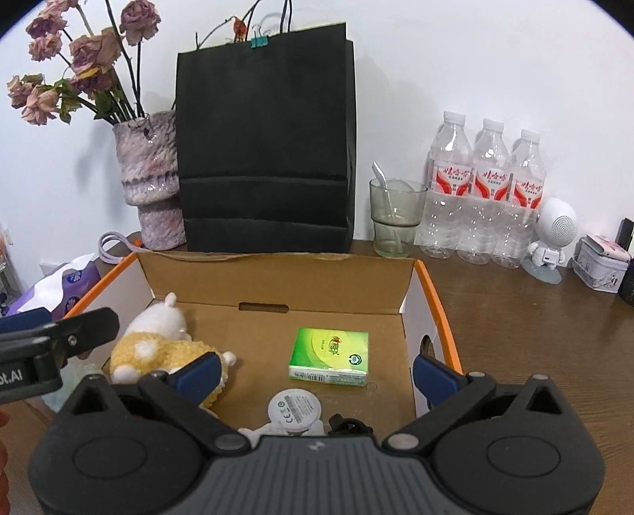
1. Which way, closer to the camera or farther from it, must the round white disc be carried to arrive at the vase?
Farther.
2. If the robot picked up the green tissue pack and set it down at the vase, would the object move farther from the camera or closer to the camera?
Farther.
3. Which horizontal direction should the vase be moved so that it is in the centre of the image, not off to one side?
Right.
